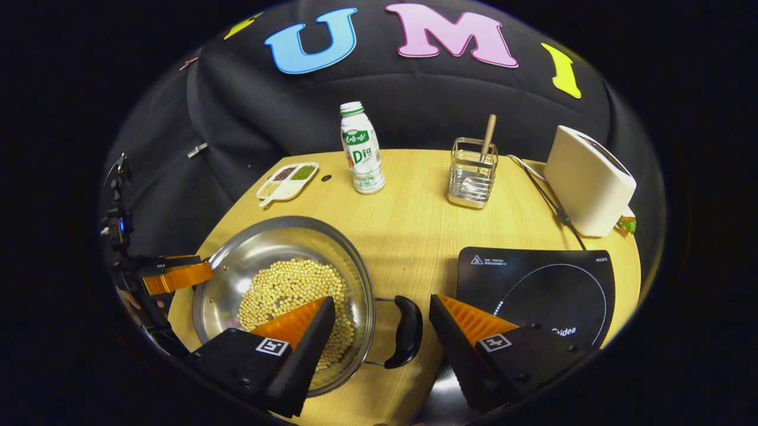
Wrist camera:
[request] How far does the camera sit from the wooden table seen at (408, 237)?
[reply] 30.0 centimetres, roughly.
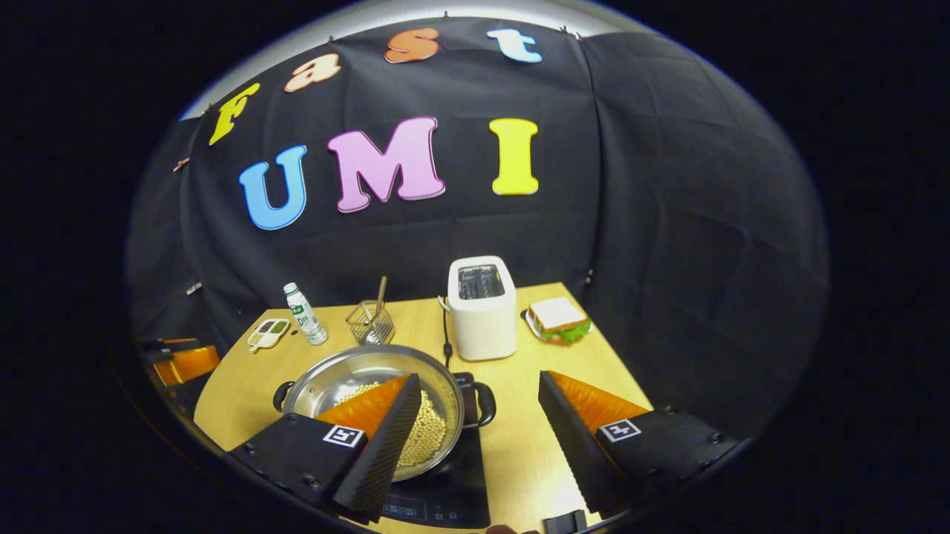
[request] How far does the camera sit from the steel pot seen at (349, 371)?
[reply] 34.0 centimetres, roughly.
